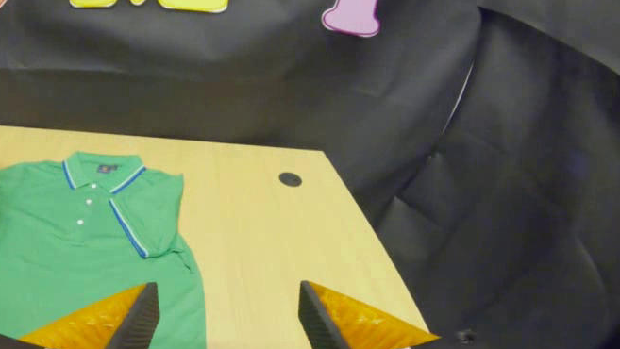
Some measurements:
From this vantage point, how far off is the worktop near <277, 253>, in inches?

18.9 in, roughly.

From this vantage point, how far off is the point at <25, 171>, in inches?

15.9 in, roughly.

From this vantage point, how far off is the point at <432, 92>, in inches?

31.2 in, roughly.

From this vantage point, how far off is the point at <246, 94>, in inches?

26.3 in, roughly.

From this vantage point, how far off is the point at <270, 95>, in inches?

27.1 in, roughly.

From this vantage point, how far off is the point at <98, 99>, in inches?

21.6 in, roughly.

